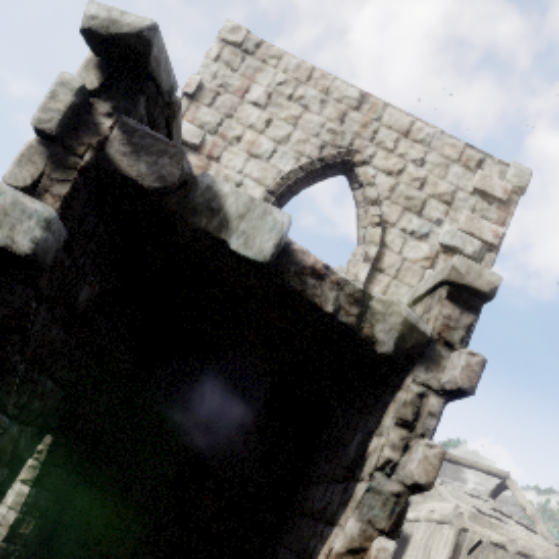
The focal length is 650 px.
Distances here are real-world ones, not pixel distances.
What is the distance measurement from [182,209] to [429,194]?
289 inches

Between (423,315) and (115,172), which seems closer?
(115,172)

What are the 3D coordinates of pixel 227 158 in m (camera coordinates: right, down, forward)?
(-0.82, -1.96, 11.21)

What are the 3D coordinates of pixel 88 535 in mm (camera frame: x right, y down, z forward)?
(-2702, 3684, 9175)

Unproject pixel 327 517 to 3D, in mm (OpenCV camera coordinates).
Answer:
(464, 2245, 5918)

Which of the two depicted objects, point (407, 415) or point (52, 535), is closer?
point (407, 415)

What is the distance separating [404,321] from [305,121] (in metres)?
6.90

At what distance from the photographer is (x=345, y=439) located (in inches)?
273

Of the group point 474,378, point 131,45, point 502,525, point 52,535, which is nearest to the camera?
point 131,45

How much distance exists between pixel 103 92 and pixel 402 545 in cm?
2539

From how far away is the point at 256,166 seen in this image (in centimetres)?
1122

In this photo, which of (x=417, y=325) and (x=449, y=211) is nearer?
(x=417, y=325)

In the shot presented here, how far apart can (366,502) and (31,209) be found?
10.9ft

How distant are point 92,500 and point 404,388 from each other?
5876mm

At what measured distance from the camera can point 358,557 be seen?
206 inches

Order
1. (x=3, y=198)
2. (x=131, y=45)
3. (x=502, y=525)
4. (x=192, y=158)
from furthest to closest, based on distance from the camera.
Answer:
(x=502, y=525) > (x=192, y=158) > (x=131, y=45) > (x=3, y=198)

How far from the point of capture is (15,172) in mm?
4514

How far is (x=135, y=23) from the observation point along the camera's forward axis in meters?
4.59

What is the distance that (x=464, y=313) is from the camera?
18.7ft

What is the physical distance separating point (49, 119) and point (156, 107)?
3.59ft

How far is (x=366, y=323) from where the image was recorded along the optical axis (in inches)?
217

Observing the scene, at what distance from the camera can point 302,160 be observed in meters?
11.3

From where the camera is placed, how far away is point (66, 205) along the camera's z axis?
4563mm
